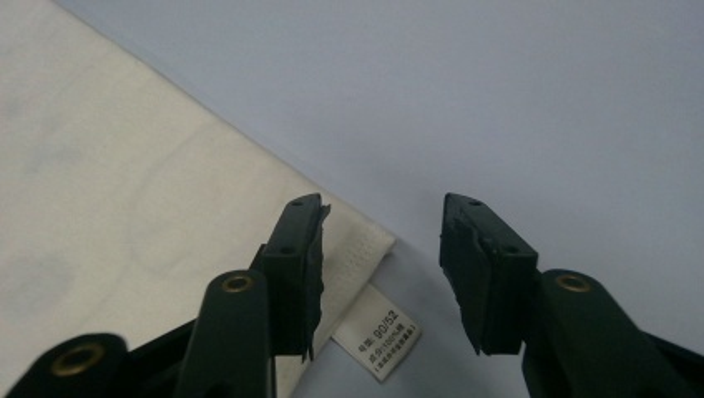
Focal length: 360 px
Compared with the surface at (631, 72), is the surface at (186, 226) closer to the camera?
a. No
b. Yes
=> b. Yes
Give the depth of the surface at (115, 257) relative to the camera.
a. 12.4 centimetres
b. 8.6 centimetres
=> a. 12.4 centimetres
depth from camera for the surface at (394, 309)
a. 46.6 centimetres
b. 11.1 centimetres
c. 5.4 centimetres
d. 22.8 centimetres
=> b. 11.1 centimetres
